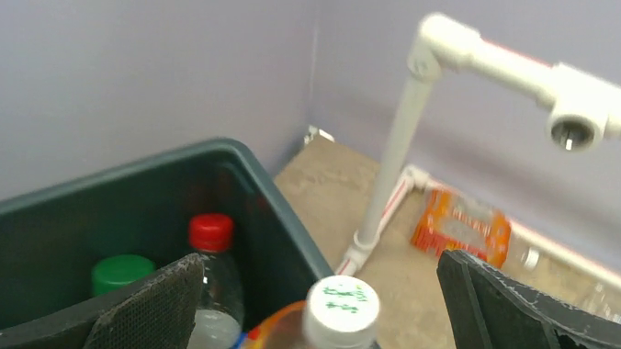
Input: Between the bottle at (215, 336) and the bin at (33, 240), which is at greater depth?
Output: bottle
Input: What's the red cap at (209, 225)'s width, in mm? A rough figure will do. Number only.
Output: 31
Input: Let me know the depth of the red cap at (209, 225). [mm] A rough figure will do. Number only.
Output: 301
